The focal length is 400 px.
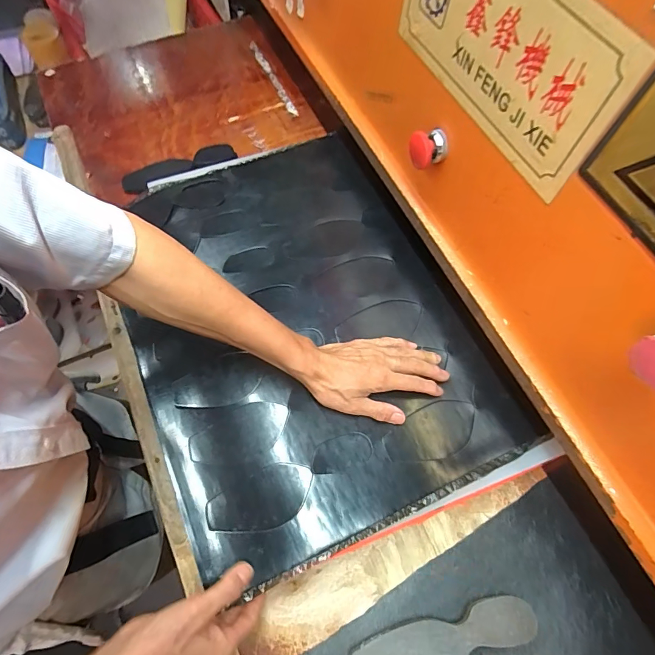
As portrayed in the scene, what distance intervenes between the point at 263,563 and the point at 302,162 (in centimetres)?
59.5

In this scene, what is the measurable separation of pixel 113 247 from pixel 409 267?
390 mm

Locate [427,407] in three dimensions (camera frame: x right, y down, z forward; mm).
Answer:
(125, 103, 502)

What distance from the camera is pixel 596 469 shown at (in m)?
0.403

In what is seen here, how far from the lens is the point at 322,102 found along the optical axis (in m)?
0.843

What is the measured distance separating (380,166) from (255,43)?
539 mm

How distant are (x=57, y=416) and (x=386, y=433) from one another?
13.42 inches

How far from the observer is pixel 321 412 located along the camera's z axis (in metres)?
0.483

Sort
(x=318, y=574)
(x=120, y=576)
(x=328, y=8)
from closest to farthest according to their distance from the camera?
(x=318, y=574) → (x=120, y=576) → (x=328, y=8)

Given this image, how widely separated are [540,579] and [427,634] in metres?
0.154

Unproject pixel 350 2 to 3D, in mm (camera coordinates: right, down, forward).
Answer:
(29, -433, 589)

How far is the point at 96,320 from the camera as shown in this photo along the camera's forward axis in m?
1.365

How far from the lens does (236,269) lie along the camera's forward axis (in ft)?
1.868

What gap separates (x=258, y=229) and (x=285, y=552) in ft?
1.425

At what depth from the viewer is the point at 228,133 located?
791mm

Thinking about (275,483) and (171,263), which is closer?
(171,263)

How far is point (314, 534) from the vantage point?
0.426 m

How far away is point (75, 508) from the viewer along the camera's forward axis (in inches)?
13.42

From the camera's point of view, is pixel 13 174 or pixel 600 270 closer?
pixel 13 174

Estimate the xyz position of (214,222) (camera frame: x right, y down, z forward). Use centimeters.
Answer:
(-16.8, -15.1, 60.9)

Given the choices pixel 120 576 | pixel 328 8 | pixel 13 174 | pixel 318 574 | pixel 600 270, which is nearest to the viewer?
pixel 13 174

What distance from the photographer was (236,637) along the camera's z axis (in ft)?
1.188

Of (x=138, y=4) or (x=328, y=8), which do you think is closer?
(x=328, y=8)
